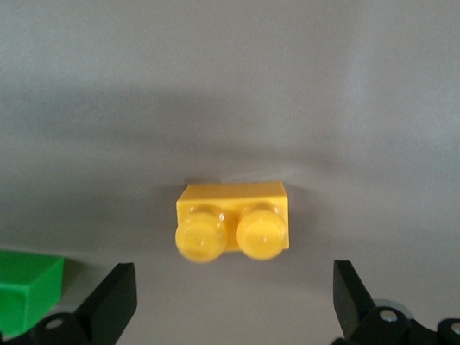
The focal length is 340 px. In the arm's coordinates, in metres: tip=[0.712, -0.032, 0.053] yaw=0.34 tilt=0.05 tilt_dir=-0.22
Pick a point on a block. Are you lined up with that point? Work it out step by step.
Block: pixel (223, 217)
Spot straight below the gripper: (237, 248)
Offset right in the image ~ -0.007 m
Offset up in the image ~ 0.015 m
Image right, in the arm's axes = (cos(yaw), sin(yaw)) = (cos(0.34), sin(0.34)) = (0.943, 0.333)
Image up, in the arm's axes = (-sin(yaw), cos(yaw)) = (-0.333, 0.943)
Move = offset right * image right + offset up * image up = -0.007 * (0.943, 0.333) + 0.015 * (-0.333, 0.943) = (-0.012, 0.012) m
Goal = tip + move = (0.712, -0.032) + (-0.012, 0.012) = (0.700, -0.020) m
Distance to move = sqrt((-0.012)**2 + 0.012**2) = 0.017 m
Lined up (within 0.02 m)? 0.017 < 0.02, so yes
